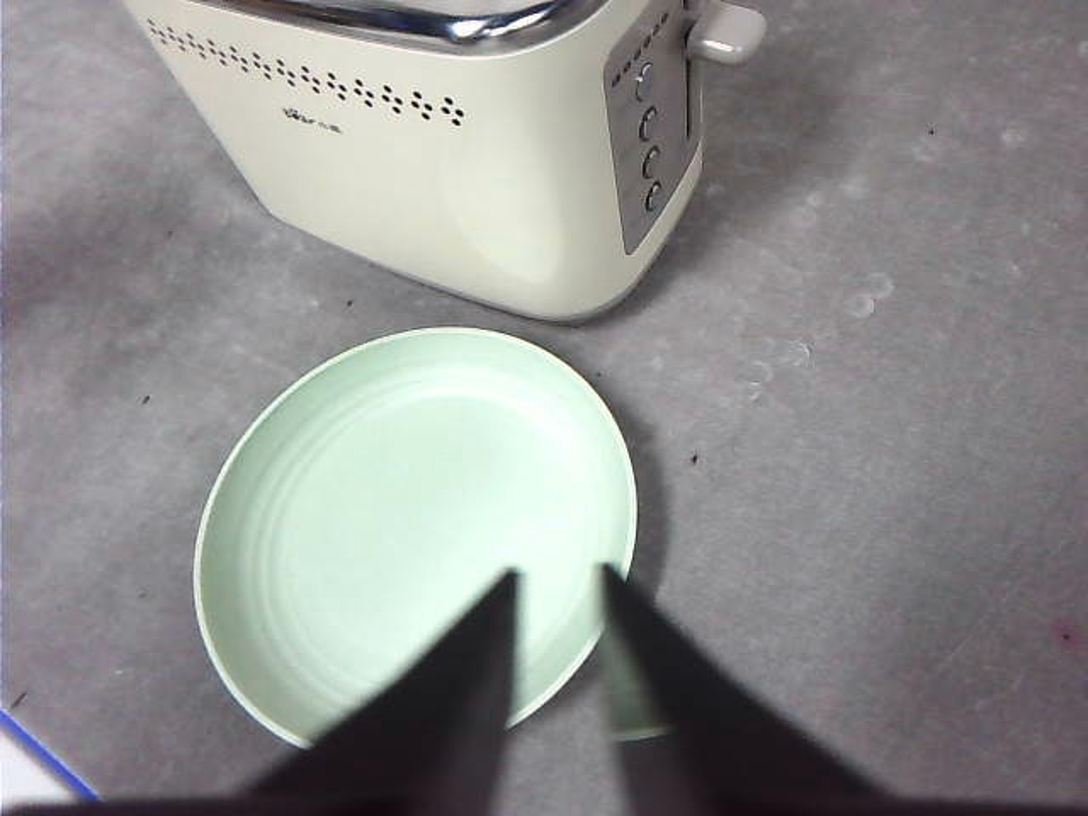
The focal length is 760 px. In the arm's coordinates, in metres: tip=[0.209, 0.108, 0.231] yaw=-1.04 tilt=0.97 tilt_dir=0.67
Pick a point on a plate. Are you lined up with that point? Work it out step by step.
Plate: at (436, 459)
Where the gripper would land if lowered straight down: (665, 781)
Offset right in the picture ≈ -0.101 m
Offset up in the picture ≈ 0.143 m
Picture right, in the arm's axes = (cos(yaw), sin(yaw)) = (cos(-1.04), sin(-1.04)) = (0.506, -0.862)
Picture up, in the arm's axes = (-sin(yaw), cos(yaw)) = (0.862, 0.506)
Move = offset right × picture right + offset up × picture up = -0.101 × (0.506, -0.862) + 0.143 × (0.862, 0.506) = (0.072, 0.159) m
Target = tip + move = (0.209, 0.108) + (0.072, 0.159) = (0.281, 0.267) m
Distance to move = √(0.072² + 0.159²) = 0.175 m
Lined up (within 0.02 m)? 0.175 ≥ 0.02, so no
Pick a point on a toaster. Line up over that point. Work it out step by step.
Toaster: at (500, 152)
Where the gripper would land if lowered straight down: (665, 781)
Offset right in the picture ≈ -0.037 m
Offset up in the picture ≈ 0.202 m
Picture right, in the arm's axes = (cos(yaw), sin(yaw)) = (cos(-1.04), sin(-1.04)) = (0.506, -0.862)
Picture up, in the arm's axes = (-sin(yaw), cos(yaw)) = (0.862, 0.506)
Move = offset right × picture right + offset up × picture up = -0.037 × (0.506, -0.862) + 0.202 × (0.862, 0.506) = (0.155, 0.134) m
Target = tip + move = (0.209, 0.108) + (0.155, 0.134) = (0.364, 0.242) m
Distance to move = √(0.155² + 0.134²) = 0.205 m
Lined up before the move (within 0.02 m)? 0.205 ≥ 0.02, so no
